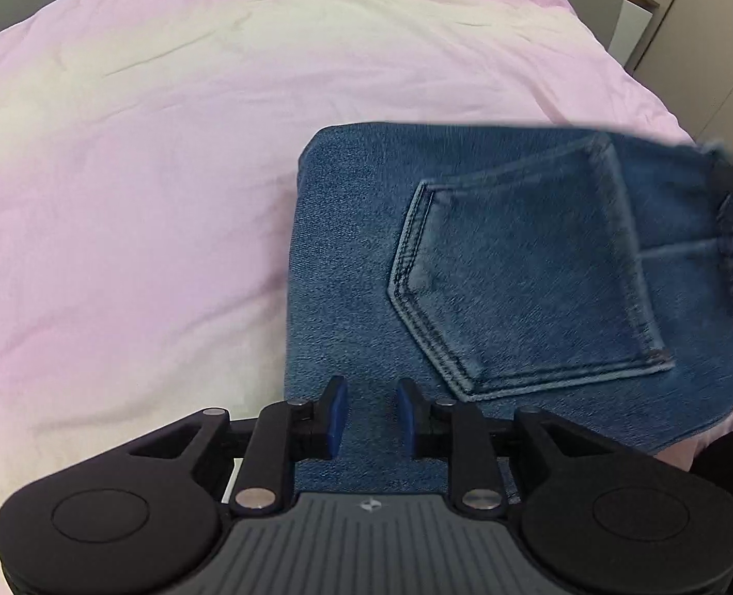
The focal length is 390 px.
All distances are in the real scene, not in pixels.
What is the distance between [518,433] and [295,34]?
49.8cm

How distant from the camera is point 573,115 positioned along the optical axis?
0.400 meters

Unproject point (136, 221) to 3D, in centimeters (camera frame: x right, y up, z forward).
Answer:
(-17.4, 5.6, 24.6)

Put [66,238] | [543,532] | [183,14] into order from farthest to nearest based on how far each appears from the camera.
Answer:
1. [183,14]
2. [66,238]
3. [543,532]

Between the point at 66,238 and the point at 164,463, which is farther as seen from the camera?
the point at 66,238

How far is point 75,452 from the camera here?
0.527ft

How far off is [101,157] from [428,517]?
1.224 ft

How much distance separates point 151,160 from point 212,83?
12.6cm

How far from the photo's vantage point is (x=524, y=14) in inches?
21.27

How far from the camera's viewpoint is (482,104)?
0.377 m

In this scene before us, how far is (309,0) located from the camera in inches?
17.52

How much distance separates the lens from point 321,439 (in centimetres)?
9.4

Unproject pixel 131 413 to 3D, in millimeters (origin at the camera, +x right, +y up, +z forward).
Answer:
(-134, -67, 180)

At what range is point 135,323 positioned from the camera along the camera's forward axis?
0.691 ft

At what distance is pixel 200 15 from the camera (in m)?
0.407

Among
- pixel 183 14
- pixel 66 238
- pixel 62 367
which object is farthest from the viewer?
pixel 183 14

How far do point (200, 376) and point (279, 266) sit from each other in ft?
0.291

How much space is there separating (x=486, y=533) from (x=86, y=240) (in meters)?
0.306

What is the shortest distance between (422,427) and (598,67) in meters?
0.693

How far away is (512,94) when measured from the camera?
400mm

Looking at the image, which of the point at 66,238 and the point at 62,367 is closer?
the point at 62,367

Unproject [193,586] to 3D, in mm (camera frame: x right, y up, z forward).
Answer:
(-25, -41, 38)

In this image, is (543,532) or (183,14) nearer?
(543,532)
